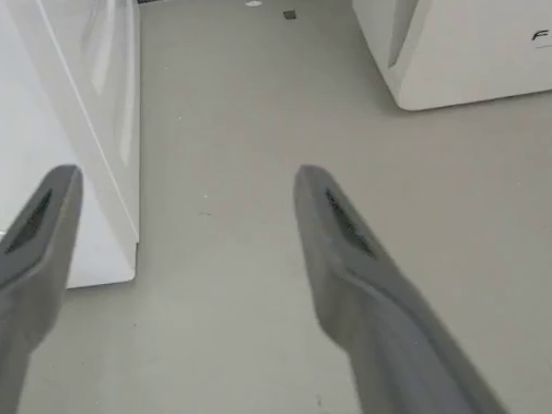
[request] Estimate how far the point at (x=545, y=386) lies from the point at (x=57, y=409) in the physical scene. Answer in a sentence.
[reply] Taking depth into account, the point at (x=57, y=409) and the point at (x=545, y=386) are 39.9 centimeters apart.
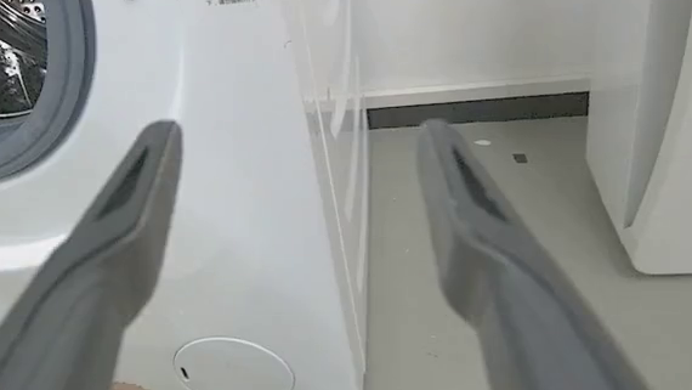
[request] Estimate how far the point at (x=197, y=338) lies from the point at (x=489, y=317) in the physical scene. Answer in a sentence.
[reply] Taking depth into account, the point at (x=489, y=317) and the point at (x=197, y=338) are 50.3 centimeters apart.
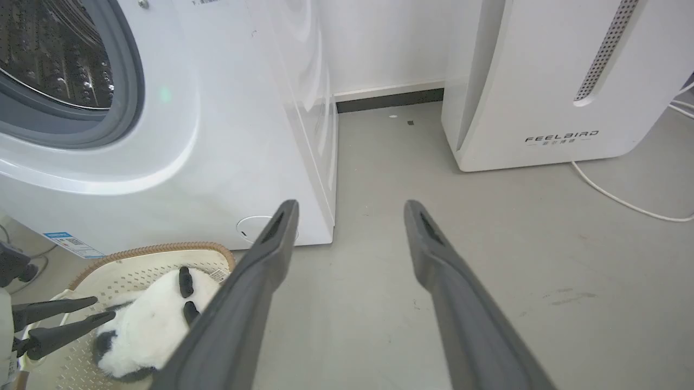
[request] Estimate how far the point at (x=269, y=365) lies from the toy at pixel (x=152, y=320) in the physical scene. Answer in a sentence.
[reply] Taking depth into account, the toy at pixel (x=152, y=320) and the point at (x=269, y=365) are 19.6 centimeters apart.
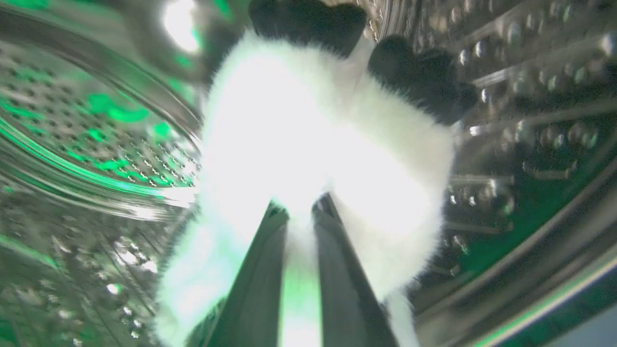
[request] Estimate how far the point at (x=558, y=286) lies from the point at (x=547, y=284) in the physical scene. Answer in a sentence.
[reply] Taking depth into account, the point at (x=547, y=284) and the point at (x=558, y=286) are 0.4 centimeters apart.
